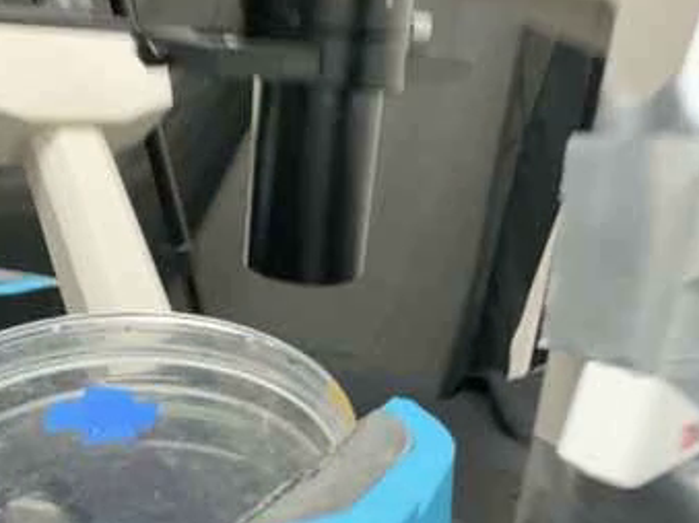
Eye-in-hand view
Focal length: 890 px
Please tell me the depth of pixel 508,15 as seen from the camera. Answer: 0.25m
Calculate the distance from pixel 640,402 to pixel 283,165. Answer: 0.17m
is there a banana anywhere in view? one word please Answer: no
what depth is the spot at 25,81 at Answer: 0.48m
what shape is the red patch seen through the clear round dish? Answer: the patch is blue, roughly cross-shaped
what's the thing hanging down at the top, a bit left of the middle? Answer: it's a black cylinder that looks like a lens barrel.
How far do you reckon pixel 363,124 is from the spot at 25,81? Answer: 0.23m
